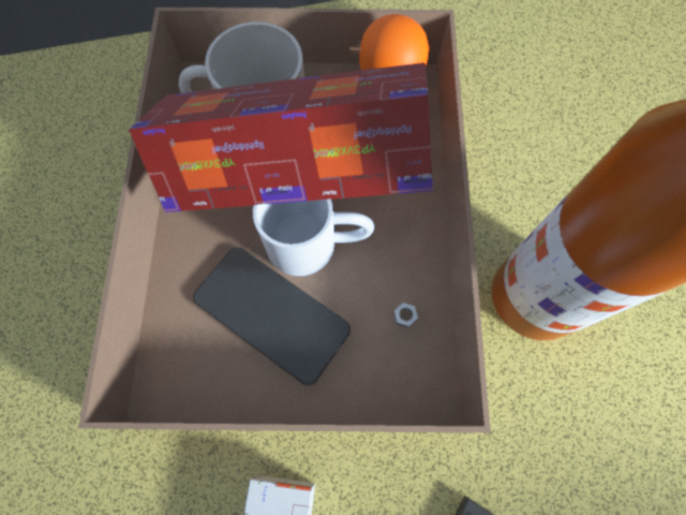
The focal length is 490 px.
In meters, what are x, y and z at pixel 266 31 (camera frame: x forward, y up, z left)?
(0.443, 0.206, 0.070)

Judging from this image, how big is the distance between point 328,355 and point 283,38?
29.0 cm

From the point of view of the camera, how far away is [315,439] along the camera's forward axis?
42.1cm

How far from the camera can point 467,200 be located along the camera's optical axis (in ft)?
1.364

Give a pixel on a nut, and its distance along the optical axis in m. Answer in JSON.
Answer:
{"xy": [407, 308], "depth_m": 0.449}

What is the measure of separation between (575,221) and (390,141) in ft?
0.432

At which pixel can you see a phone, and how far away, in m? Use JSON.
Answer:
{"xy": [272, 315], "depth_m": 0.446}

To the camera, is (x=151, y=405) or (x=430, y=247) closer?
(x=151, y=405)

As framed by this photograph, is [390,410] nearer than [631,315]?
Yes

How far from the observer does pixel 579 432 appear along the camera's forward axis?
423 millimetres

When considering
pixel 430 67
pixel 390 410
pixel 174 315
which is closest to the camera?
pixel 390 410

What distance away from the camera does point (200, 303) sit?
0.450 meters

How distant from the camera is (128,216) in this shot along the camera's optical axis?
1.383 feet

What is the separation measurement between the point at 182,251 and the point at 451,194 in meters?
0.268

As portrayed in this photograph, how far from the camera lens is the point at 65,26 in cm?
175.0

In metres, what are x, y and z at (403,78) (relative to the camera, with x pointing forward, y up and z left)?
(0.352, 0.129, -0.044)

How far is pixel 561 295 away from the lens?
34.7 cm

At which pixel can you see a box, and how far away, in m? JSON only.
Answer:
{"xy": [291, 141], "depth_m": 0.350}

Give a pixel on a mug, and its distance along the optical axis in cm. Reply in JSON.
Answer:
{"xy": [302, 229], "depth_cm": 48.0}

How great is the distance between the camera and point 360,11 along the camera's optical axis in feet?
1.599

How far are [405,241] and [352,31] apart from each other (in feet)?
0.755
